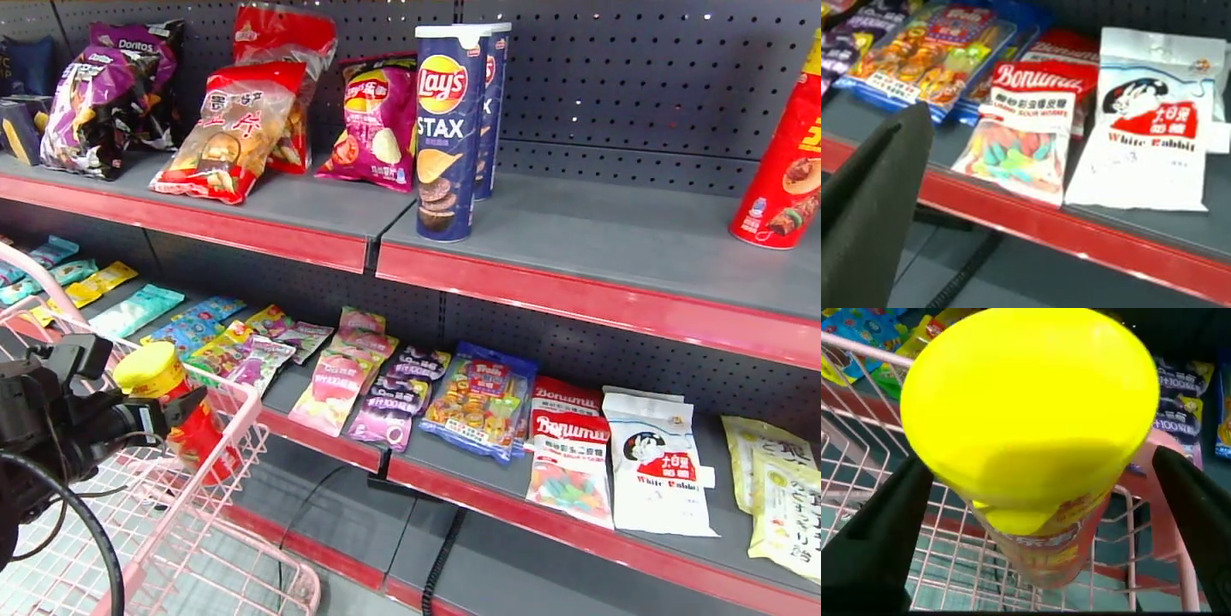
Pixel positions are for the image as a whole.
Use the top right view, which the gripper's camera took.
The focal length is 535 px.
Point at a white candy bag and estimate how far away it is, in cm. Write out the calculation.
Location: (1134, 164)
Edges: (1097, 115), (1208, 129)
Size in the image = √((1208 - 1097)² + (129 - 115)²) = 112 px
Physical size ≈ 11.6 cm
Depth = focal length × physical size / size in the image = 535 × 11.6 / 112 = 55.4 cm
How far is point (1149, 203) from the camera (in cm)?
52.1
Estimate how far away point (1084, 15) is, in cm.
73.0
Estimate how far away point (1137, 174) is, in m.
0.532
